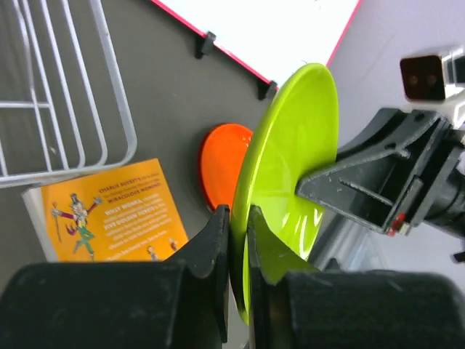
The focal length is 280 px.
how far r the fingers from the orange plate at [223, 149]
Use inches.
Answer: around 10.0 inches
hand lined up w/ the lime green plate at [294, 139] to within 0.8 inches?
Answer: nope
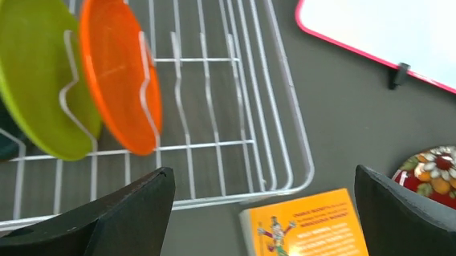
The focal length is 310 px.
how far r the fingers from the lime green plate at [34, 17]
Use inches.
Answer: around 9.0 inches
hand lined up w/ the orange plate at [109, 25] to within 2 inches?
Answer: nope
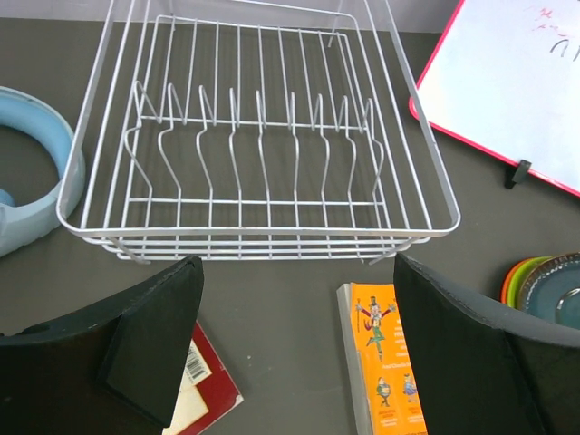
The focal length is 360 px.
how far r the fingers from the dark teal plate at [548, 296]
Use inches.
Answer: around 14.1 inches
